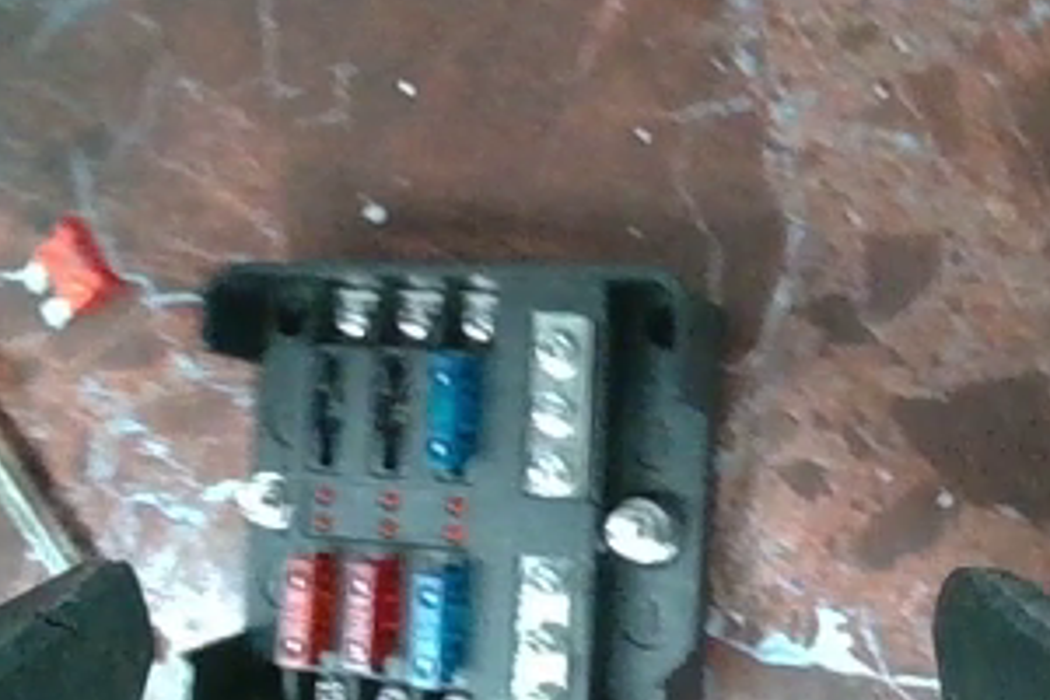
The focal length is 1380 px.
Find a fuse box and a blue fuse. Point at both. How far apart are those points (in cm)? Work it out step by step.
Fuse box: pixel (481, 446), depth ≈ 23.2 cm
Blue fuse: pixel (456, 376), depth ≈ 22.7 cm
Offset in the image plane ≈ 1.2 cm
Depth offset = 23.2 - 22.7 = 0.5 cm
Straight-line distance = √(offset in the image plane² + depth offset²) = √(1.2² + 0.5²) = 1.3 cm
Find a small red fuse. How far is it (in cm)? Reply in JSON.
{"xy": [68, 271], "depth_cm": 29.1}
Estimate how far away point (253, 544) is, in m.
0.26
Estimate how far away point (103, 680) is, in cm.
13.5
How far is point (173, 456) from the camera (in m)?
0.28
